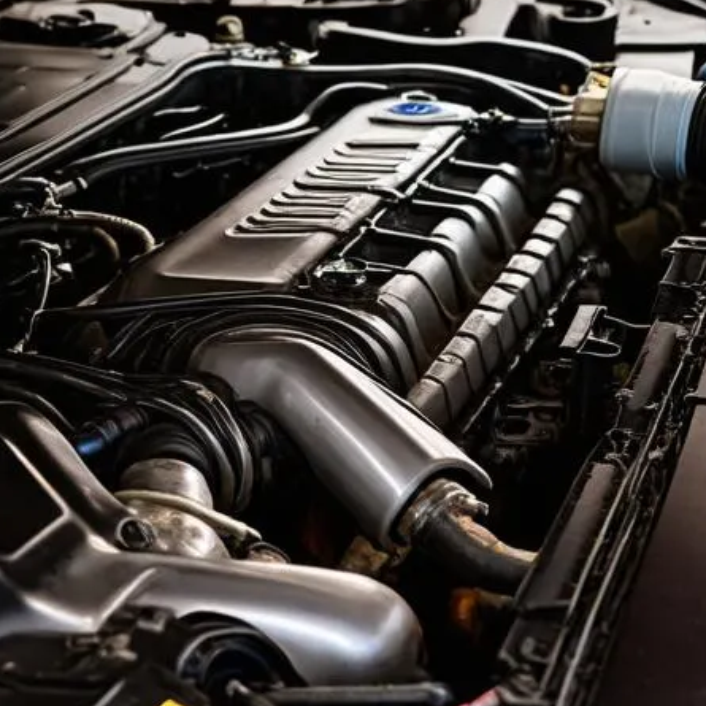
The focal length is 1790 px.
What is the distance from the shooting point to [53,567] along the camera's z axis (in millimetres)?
1130

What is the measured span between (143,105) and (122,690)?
114 cm

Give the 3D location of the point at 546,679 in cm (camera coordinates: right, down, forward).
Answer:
(11, 18, 102)

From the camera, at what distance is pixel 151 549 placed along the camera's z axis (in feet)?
3.90

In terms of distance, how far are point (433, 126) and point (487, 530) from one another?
2.40 ft

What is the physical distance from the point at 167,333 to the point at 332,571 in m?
0.38

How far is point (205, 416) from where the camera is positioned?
4.55 feet

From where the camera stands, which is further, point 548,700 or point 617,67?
point 617,67

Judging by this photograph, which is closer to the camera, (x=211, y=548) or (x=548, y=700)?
(x=548, y=700)

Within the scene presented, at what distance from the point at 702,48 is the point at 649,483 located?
1223 millimetres

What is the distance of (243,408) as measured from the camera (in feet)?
4.71

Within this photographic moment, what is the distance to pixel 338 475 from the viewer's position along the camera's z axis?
139 cm

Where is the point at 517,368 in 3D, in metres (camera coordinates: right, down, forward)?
(0.16, 0.02, 1.74)

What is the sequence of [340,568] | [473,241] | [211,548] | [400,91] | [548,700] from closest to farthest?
[548,700] < [211,548] < [340,568] < [473,241] < [400,91]

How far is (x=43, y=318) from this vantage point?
1.61 metres

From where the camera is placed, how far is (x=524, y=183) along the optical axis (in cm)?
203

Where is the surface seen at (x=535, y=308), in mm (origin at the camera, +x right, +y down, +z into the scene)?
(183, -44, 1788)

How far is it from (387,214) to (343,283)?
0.19 meters

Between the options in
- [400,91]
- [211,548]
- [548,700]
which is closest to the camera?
[548,700]

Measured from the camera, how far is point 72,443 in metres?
1.32

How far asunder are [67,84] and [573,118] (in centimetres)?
65

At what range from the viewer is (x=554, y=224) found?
191 cm

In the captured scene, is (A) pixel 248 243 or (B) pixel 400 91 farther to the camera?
(B) pixel 400 91
